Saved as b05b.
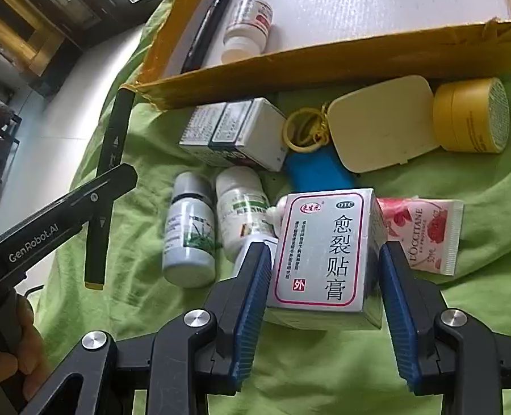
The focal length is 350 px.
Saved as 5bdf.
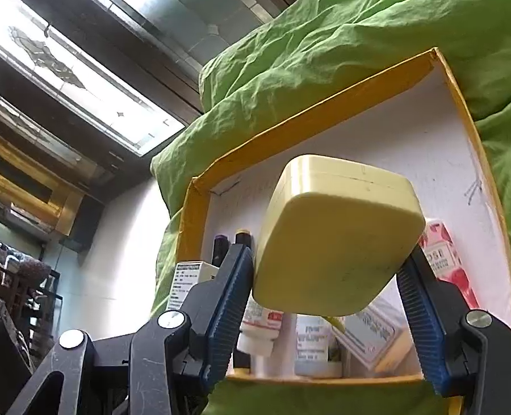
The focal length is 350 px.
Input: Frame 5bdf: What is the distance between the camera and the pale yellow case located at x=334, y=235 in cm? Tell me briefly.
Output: The camera is 9.4 centimetres from the pale yellow case located at x=334, y=235.
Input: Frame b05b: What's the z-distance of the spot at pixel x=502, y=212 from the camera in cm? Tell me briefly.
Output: 13.4 centimetres from the camera.
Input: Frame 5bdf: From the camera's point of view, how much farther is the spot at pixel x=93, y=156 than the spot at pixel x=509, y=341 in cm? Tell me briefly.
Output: 205.2 centimetres, approximately.
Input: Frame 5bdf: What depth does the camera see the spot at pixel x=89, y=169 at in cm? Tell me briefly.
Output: I'd estimate 232.7 centimetres.
